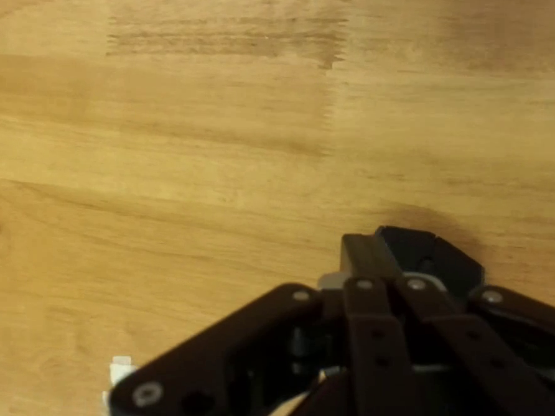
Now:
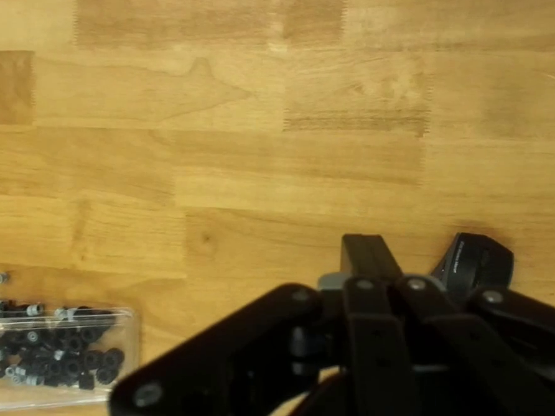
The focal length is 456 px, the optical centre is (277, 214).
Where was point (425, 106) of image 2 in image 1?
[338, 11]
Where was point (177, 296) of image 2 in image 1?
out of view
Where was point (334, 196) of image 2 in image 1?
[184, 169]
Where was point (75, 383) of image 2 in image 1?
out of view
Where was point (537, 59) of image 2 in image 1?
out of view
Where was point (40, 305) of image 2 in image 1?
out of view
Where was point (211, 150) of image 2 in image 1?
[3, 86]
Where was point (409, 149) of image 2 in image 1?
[307, 91]
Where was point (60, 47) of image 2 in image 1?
out of view
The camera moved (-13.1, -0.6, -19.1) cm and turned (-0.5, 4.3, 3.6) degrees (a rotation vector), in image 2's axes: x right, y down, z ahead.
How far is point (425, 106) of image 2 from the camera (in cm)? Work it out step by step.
In image 1: (338, 11)
Lens distortion: small
Corrected for the turn = (338, 11) rotated by (0.5, -4.3, -3.6) degrees = (291, 5)
Disparity in x = 291 - 425 = -134 px
Pixels from centre = 291 - 277 = 14 px
Depth = (focal length * move right - pixels from centre * move ahead) / disparity = (456 * (-13.1) - 14 * (-19.1)) / (-134) = (-5973.6 - (-267.4)) / (-134) = -5706.2 / (-134) = 42.6 cm
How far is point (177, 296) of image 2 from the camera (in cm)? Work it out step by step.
In image 1: out of view, so can't triangulate
Estimated depth: about 48.9 cm
